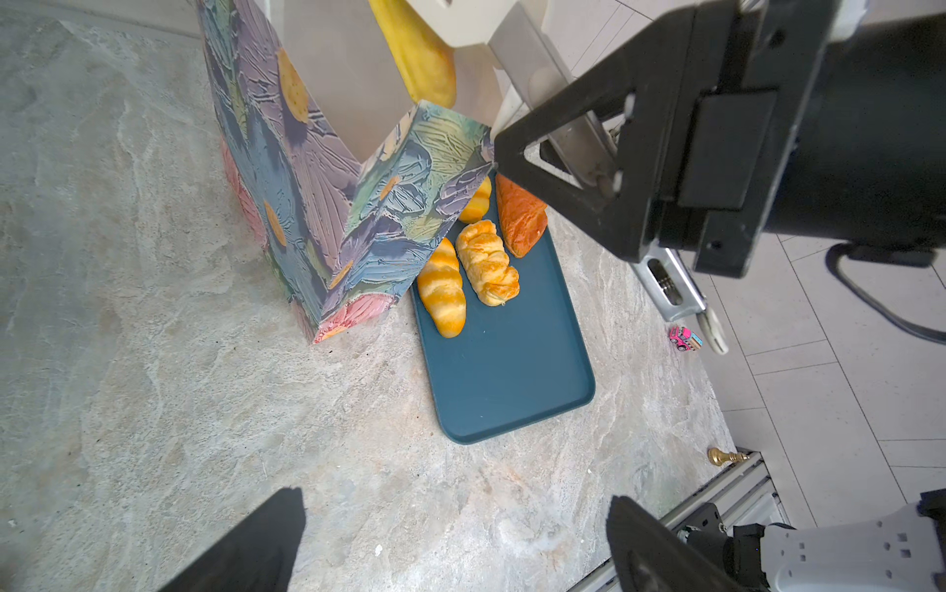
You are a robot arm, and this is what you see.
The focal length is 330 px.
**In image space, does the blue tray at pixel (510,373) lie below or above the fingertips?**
above

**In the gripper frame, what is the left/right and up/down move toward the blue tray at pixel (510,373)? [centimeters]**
7.8 centimetres right, then 18.7 centimetres down

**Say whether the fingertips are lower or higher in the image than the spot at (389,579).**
higher

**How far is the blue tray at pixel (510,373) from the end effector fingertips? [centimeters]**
37.4 centimetres

